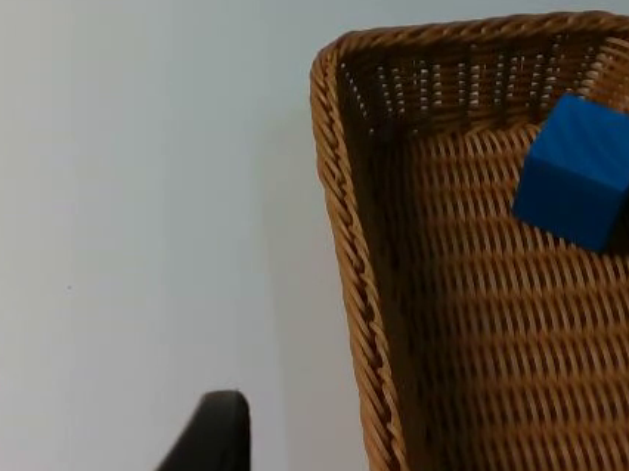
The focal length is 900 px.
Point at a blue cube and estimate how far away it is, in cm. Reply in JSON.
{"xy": [588, 155], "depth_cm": 44.5}
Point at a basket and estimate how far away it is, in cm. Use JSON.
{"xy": [551, 386], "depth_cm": 42.6}
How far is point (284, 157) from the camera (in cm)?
53.8
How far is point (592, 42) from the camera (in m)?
0.510
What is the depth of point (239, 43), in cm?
60.8
